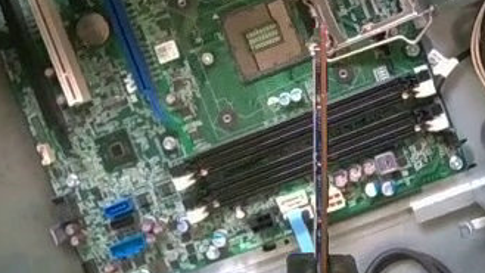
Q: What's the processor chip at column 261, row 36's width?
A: 4.1 centimetres
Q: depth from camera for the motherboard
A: 35.4 centimetres
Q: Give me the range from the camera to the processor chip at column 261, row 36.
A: 34.9 centimetres
